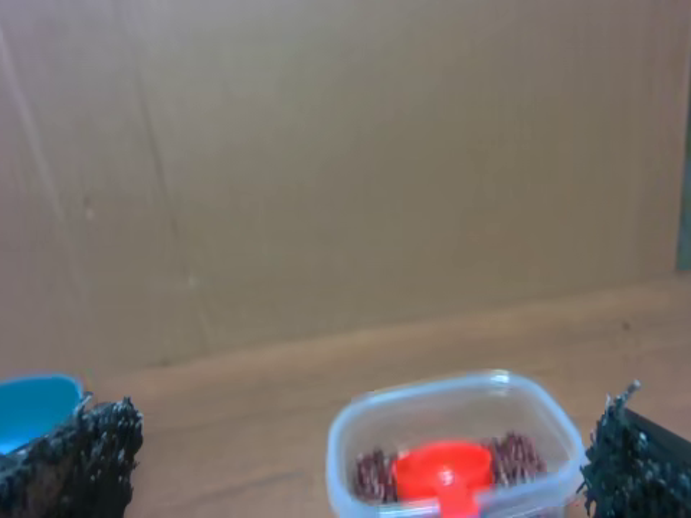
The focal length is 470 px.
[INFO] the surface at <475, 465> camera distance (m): 0.305
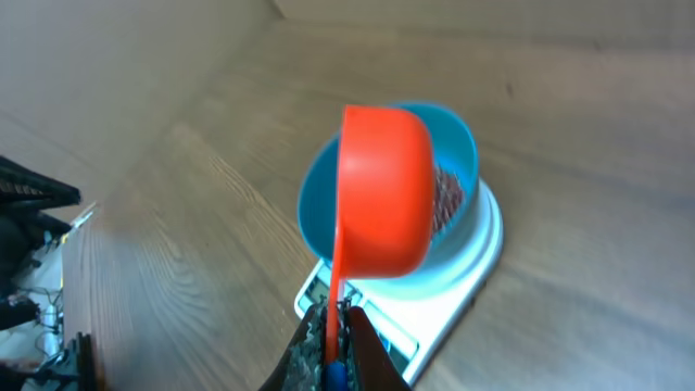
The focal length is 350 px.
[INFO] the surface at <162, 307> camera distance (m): 0.531
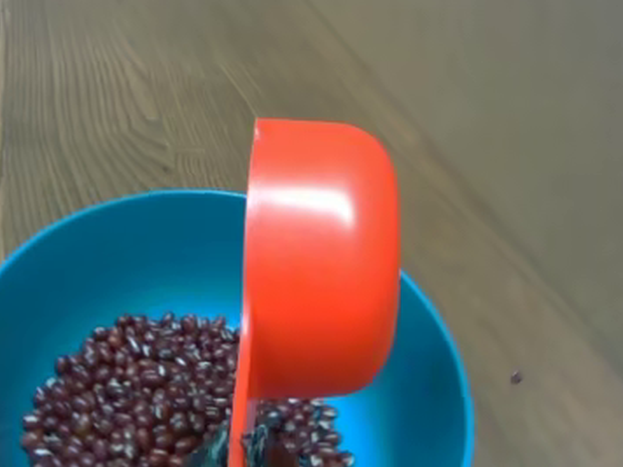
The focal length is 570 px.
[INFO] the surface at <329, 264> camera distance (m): 0.106
